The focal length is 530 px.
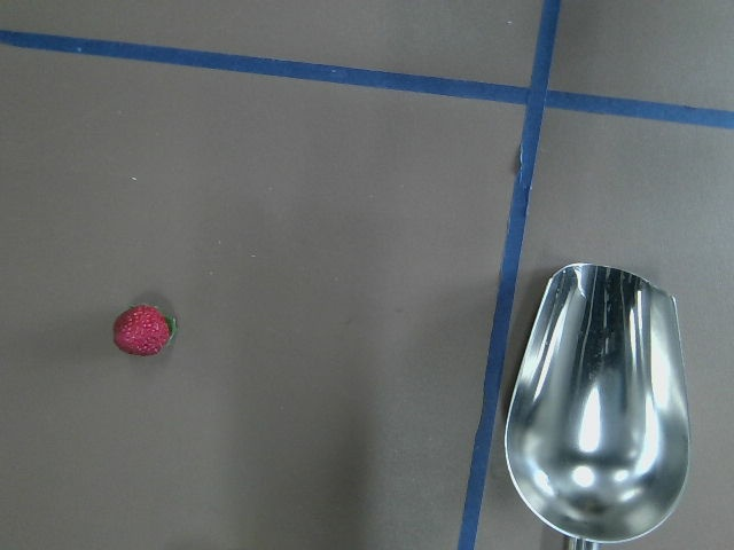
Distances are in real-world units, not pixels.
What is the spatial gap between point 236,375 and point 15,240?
16.9cm

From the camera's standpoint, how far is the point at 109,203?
338 millimetres

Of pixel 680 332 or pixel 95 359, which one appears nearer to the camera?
pixel 680 332

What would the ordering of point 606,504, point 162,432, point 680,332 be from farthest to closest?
point 162,432 → point 680,332 → point 606,504

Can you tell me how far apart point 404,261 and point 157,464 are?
0.206 metres

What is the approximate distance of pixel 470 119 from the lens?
319mm

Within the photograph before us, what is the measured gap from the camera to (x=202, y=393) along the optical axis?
0.338 metres

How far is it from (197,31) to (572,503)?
1.174 ft

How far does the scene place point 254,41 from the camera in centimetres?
32.7

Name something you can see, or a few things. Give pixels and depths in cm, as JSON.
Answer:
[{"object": "shiny metal scoop", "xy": [602, 414], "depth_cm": 30.0}]

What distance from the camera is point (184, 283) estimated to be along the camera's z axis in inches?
13.24

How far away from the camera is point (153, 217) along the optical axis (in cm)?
33.6

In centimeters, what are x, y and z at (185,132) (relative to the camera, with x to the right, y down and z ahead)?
(-11.5, -8.8, 33.2)

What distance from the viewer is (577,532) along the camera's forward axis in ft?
0.946

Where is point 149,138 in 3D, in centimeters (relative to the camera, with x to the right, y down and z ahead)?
(-13.8, -8.5, 33.4)

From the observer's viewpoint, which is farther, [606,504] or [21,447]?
[21,447]

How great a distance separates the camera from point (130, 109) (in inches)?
13.17

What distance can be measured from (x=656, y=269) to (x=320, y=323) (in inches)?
8.05
